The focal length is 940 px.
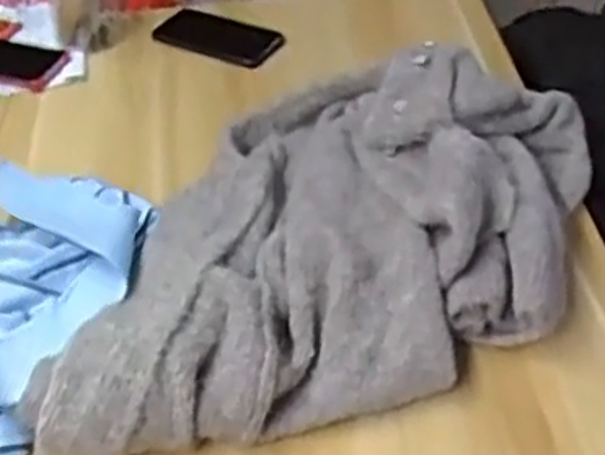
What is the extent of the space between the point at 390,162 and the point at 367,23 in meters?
0.364

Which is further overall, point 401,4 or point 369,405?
point 401,4

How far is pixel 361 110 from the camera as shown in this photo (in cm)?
90.2

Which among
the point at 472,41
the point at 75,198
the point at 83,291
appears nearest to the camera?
the point at 83,291

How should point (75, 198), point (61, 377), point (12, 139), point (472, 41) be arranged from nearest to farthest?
1. point (61, 377)
2. point (75, 198)
3. point (12, 139)
4. point (472, 41)

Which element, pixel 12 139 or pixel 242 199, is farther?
pixel 12 139

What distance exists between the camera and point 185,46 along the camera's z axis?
44.72 inches

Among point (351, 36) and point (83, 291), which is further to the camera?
point (351, 36)

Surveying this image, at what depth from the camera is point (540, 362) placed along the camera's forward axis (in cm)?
75.7

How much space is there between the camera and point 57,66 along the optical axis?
1.115m

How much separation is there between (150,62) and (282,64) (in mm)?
155

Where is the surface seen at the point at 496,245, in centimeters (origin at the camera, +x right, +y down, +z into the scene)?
(16.4, 1.5, 78.9)

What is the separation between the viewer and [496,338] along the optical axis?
0.763 m

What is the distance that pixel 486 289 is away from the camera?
0.760 metres

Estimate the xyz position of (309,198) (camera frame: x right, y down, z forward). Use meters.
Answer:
(0.006, -0.026, 0.836)

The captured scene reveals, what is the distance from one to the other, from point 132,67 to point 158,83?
0.137ft

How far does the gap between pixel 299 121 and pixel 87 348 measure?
0.401m

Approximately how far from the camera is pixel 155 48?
1.121 meters

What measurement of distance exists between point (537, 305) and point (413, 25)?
55.7cm

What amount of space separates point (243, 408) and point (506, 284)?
0.246 metres

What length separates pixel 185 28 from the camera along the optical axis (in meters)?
1.154

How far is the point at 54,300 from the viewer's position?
0.780 metres

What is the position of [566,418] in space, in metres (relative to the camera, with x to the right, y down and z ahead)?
(0.208, 0.150, 0.731)
